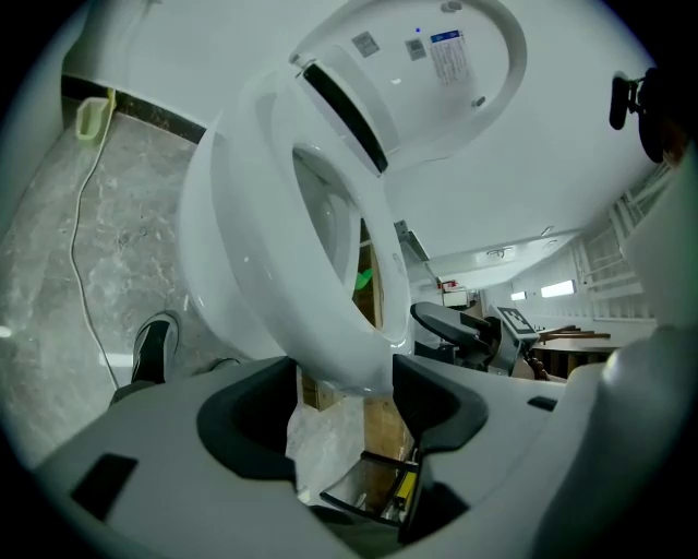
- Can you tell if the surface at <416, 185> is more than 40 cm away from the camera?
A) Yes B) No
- A
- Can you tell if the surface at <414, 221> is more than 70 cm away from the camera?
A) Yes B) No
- A
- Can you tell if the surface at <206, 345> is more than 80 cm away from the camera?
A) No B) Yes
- A
